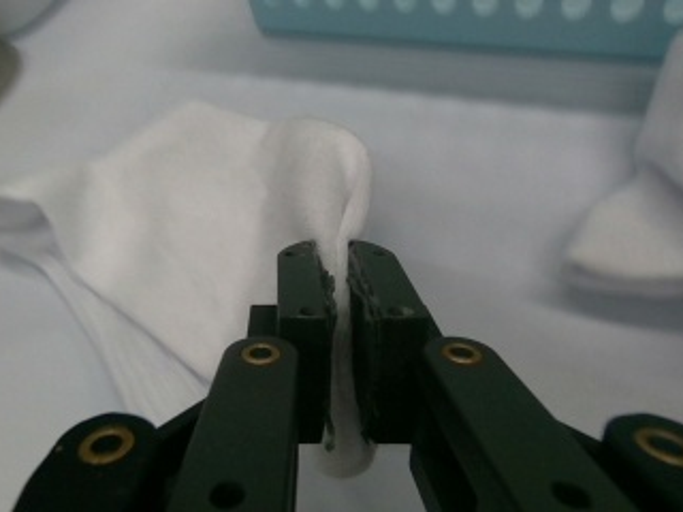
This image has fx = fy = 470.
- which is nearer, the spot at (188,391) or the spot at (154,161)
- The spot at (188,391).
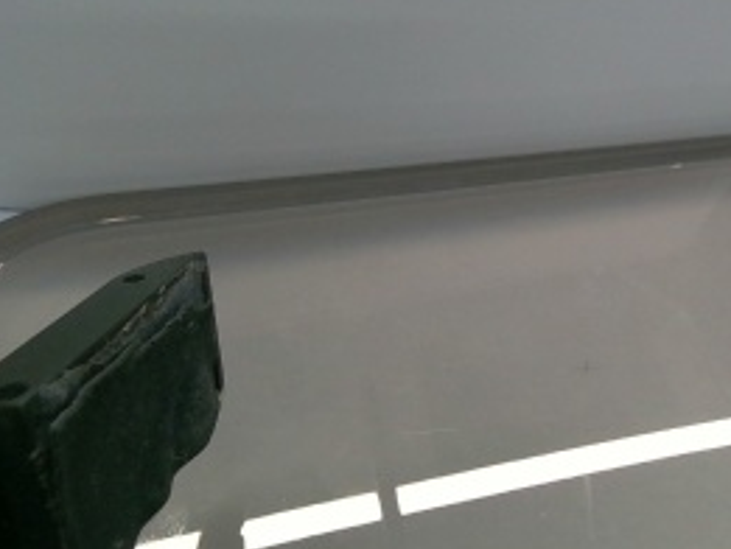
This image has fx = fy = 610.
- which is nearer, the spot at (253,471) or the spot at (91,264)
- The spot at (253,471).
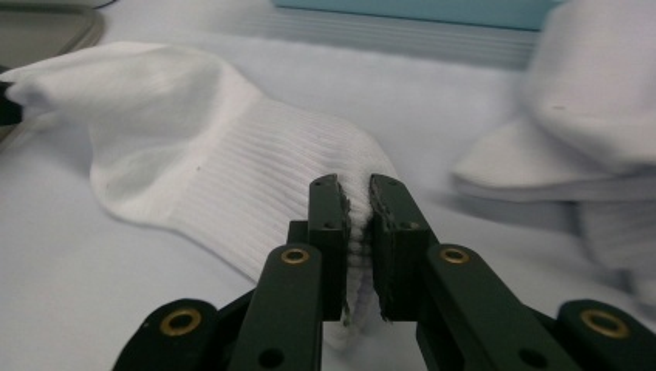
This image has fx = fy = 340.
- which is nearer, the spot at (392,249) or the spot at (584,194)
- The spot at (392,249).
